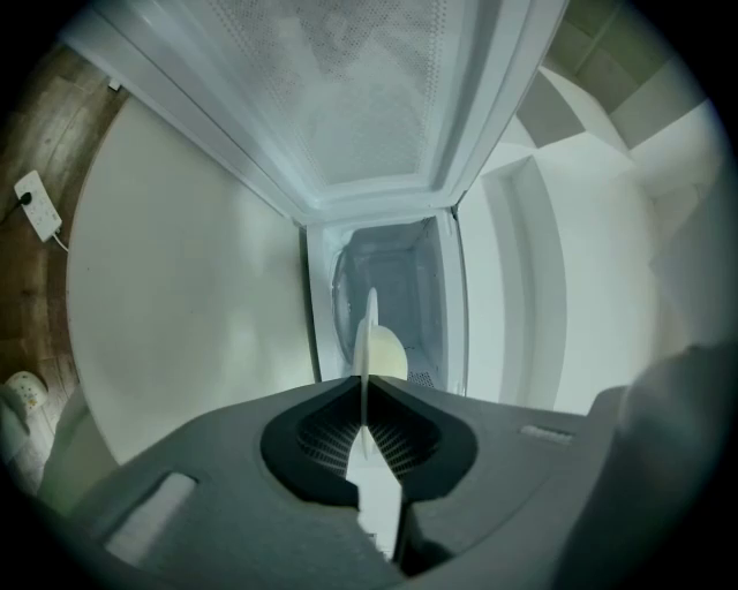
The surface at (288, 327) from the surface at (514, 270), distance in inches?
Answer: About 29.2 in
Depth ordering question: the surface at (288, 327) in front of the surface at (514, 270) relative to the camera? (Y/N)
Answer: Y
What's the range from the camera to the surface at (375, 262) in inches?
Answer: About 20.0 in
